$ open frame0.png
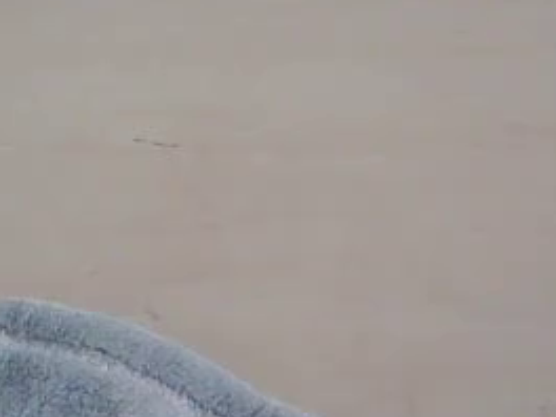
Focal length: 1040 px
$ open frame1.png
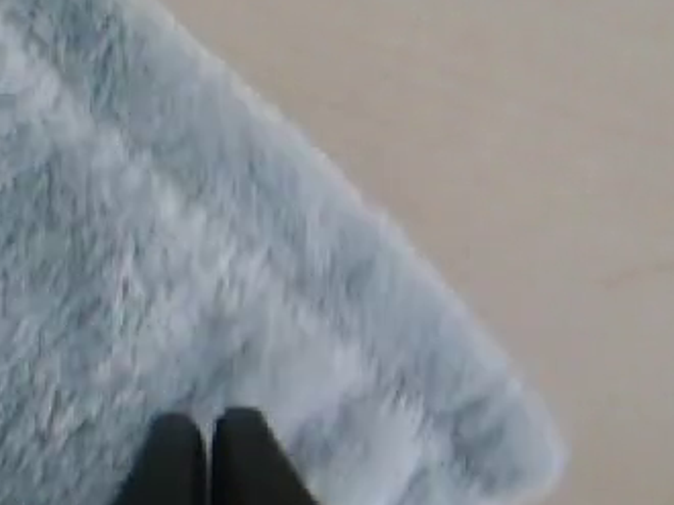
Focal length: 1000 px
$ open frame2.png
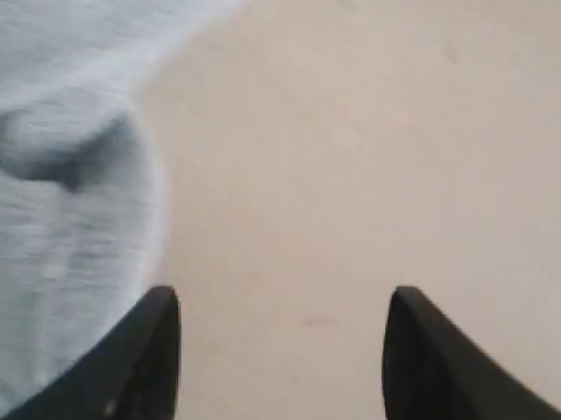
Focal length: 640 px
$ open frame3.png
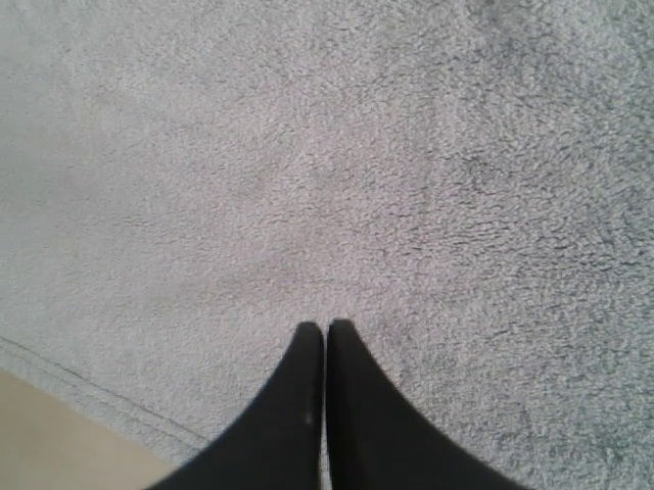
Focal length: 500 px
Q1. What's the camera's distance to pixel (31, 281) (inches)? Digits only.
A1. 12.6

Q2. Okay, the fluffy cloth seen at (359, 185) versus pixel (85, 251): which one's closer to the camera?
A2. fluffy cloth seen at (359, 185)

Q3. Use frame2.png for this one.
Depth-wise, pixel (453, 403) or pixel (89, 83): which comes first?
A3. pixel (453, 403)

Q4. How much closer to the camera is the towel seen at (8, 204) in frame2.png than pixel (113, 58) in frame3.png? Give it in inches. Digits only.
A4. 3.1

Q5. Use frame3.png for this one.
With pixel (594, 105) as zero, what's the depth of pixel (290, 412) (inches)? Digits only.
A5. -3.0

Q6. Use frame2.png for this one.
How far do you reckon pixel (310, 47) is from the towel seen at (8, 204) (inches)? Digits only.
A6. 3.9

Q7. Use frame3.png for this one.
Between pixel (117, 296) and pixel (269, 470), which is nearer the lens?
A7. pixel (269, 470)

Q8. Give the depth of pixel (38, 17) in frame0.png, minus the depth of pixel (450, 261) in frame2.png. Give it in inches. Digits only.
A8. 15.3

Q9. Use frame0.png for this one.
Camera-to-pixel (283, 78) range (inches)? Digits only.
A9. 20.4

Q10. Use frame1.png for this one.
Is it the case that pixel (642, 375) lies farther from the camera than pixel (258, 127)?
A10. yep

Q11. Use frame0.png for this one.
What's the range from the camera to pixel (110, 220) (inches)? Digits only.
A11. 17.2

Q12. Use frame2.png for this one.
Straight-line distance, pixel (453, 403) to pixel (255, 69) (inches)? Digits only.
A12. 5.5

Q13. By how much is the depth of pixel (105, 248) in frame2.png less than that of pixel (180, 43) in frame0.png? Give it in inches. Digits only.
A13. 15.0

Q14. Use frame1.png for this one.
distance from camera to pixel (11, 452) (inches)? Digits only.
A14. 6.4

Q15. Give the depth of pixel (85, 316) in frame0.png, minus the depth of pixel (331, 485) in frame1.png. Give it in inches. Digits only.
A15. 7.2

